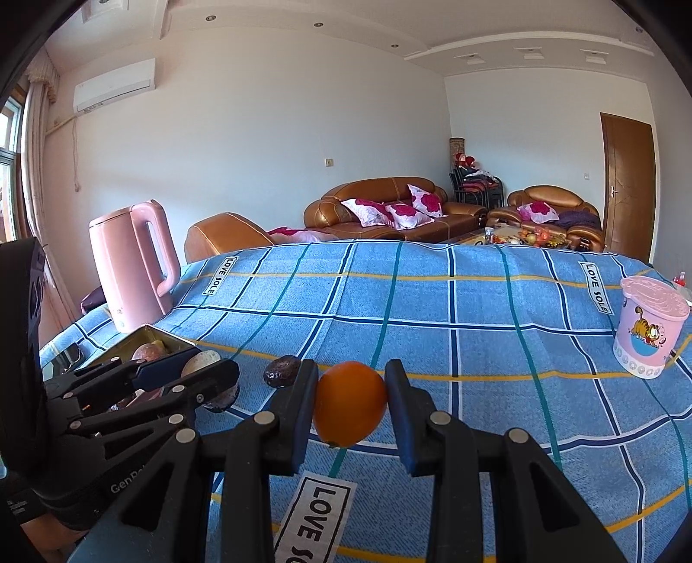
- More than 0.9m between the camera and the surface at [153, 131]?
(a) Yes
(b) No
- (a) Yes
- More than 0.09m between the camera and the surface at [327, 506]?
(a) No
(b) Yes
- (b) Yes
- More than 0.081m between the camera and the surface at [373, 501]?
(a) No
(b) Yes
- (b) Yes
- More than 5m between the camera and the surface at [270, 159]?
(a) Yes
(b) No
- (b) No
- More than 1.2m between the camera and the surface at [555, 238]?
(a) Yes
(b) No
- (a) Yes
